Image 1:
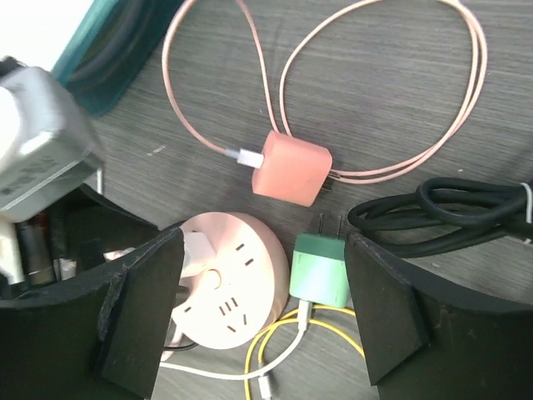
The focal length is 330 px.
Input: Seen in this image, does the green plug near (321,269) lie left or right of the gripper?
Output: right
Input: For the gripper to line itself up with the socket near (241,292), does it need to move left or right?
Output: left
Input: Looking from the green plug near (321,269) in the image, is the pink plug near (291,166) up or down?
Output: up
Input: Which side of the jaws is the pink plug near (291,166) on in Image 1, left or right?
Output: right
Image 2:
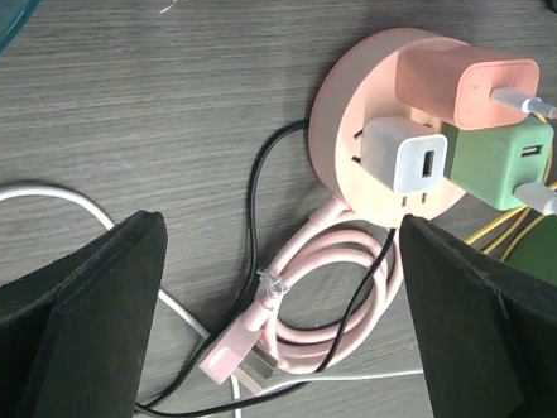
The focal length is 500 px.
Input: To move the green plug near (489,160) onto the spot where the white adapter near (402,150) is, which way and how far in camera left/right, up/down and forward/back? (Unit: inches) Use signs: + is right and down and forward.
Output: -1.6, -0.2, -0.5
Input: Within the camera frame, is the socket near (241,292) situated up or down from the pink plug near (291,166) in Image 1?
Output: down
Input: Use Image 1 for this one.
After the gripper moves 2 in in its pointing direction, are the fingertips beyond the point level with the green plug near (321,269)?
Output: Yes.
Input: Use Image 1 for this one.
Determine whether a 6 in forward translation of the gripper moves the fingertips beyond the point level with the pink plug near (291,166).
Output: Yes.
